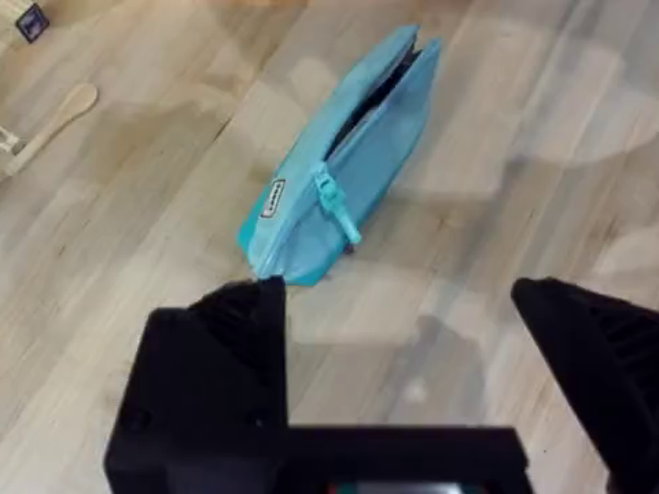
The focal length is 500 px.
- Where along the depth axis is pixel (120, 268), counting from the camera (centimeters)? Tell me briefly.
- It's roughly 40.8 cm from the lens.
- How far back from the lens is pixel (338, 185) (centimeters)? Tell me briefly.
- The depth is 34.8 cm.
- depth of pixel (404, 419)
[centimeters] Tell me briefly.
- Approximately 39.0 cm.
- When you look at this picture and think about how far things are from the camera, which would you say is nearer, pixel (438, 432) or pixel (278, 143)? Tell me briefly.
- Pixel (438, 432) sits closer.
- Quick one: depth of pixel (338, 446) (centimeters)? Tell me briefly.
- It's about 9.1 cm away.
